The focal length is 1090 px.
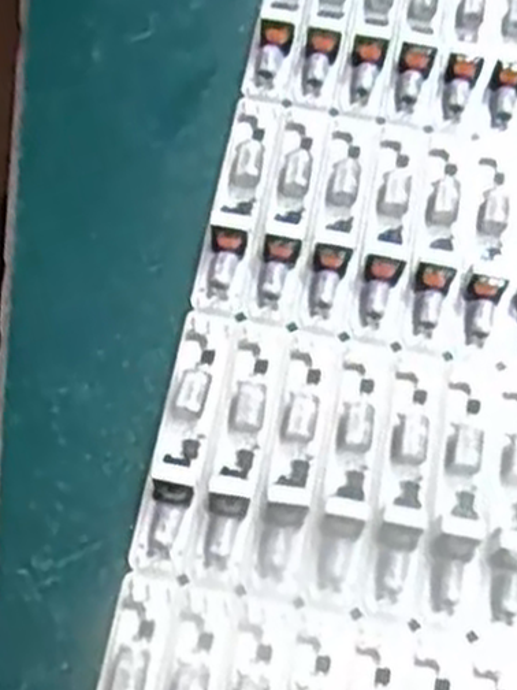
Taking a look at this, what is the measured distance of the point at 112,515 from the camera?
290mm

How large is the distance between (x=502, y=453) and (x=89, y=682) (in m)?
0.123

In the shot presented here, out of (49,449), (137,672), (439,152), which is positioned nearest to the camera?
(137,672)

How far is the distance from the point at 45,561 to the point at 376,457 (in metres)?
0.092

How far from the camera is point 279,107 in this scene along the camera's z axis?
1.116ft

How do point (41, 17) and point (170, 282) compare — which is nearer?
point (170, 282)

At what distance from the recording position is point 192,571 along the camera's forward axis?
0.284 meters

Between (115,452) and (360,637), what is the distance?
81 mm

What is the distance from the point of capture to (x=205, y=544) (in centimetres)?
28.5

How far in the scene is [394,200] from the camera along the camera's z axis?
32.2 centimetres

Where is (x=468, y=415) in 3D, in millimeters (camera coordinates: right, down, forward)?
(58, 19, 302)

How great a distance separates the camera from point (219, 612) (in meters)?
0.280

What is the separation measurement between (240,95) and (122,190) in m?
0.050

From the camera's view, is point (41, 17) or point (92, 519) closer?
point (92, 519)

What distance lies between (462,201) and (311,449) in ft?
0.290

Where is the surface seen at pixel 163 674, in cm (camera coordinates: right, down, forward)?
(-2.3, 8.1, 27.0)

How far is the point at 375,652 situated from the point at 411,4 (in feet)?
0.668

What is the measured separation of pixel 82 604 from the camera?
0.281m

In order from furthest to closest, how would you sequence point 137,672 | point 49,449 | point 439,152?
point 439,152
point 49,449
point 137,672

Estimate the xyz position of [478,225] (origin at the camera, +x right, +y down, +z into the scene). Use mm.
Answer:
(65, -35, 321)

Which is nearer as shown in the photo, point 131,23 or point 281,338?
point 281,338

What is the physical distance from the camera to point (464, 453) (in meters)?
0.291

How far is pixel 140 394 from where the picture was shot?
0.993 ft
